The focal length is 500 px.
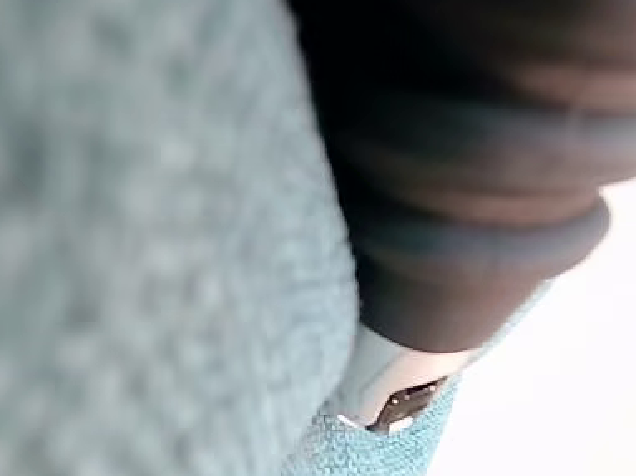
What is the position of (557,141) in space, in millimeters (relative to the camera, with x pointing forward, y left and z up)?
(61, -27, 10)

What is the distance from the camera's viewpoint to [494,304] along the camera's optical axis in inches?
3.00

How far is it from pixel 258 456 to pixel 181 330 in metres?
0.021

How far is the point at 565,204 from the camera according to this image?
0.069 metres

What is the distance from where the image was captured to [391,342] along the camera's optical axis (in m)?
0.083

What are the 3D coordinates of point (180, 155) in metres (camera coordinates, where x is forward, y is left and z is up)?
(0.059, 0.016, 0.010)

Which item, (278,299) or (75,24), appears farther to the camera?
(278,299)

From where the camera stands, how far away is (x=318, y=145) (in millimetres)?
68

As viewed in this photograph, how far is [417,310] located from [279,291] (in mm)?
24

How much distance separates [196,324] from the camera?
61 mm

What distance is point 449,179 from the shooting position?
0.066 metres

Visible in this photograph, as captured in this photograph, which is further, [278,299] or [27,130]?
[278,299]

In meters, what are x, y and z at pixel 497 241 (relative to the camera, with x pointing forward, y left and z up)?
(0.071, -0.024, -0.001)

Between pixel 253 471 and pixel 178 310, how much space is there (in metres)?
0.025

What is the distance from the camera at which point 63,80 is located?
46 mm

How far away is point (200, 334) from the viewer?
2.43 inches

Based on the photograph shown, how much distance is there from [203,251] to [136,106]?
0.059ft

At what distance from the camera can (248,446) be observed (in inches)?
2.56

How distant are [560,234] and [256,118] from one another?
0.043 metres
